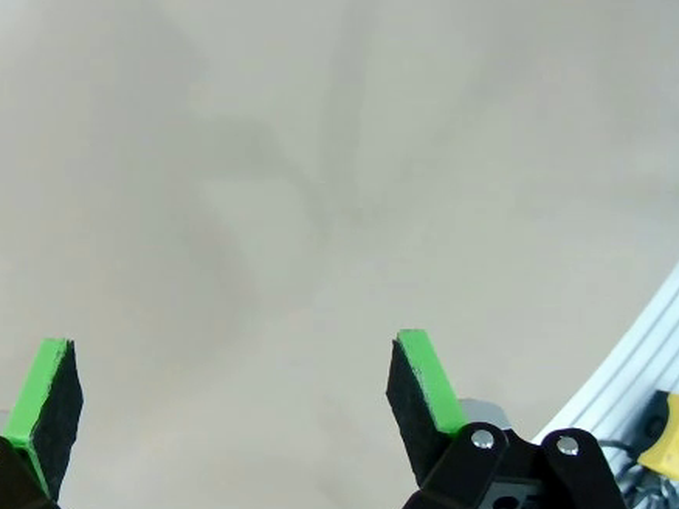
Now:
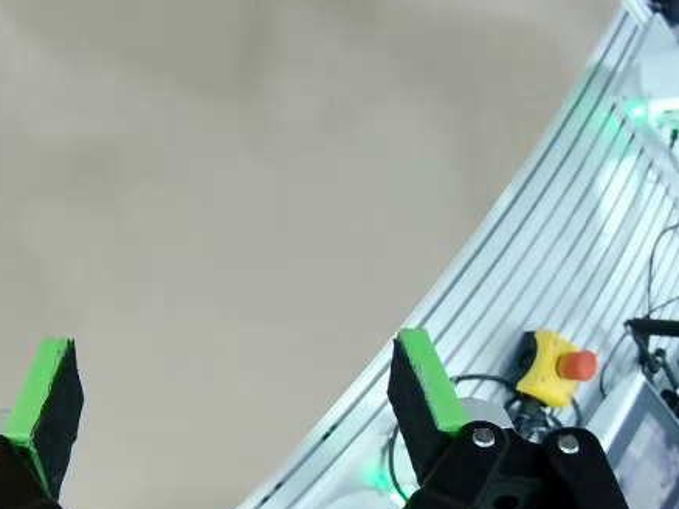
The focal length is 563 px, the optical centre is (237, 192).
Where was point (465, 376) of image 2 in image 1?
hidden
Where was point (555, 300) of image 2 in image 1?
out of view
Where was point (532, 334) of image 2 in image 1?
[665, 396]
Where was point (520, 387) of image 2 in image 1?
[642, 459]
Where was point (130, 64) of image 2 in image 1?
[171, 98]
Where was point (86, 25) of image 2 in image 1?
[104, 40]
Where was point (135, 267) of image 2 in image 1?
[184, 385]
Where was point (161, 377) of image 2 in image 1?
[218, 508]
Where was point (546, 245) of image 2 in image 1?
out of view
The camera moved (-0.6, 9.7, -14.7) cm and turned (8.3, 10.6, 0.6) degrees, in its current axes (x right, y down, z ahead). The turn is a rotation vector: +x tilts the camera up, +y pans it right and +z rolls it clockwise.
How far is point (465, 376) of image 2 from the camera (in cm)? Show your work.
Match in image 1: hidden, so can't triangulate
Estimated depth ≈ 61.5 cm
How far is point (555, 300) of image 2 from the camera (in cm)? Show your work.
Match in image 1: out of view, so can't triangulate
Estimated depth ≈ 65.3 cm
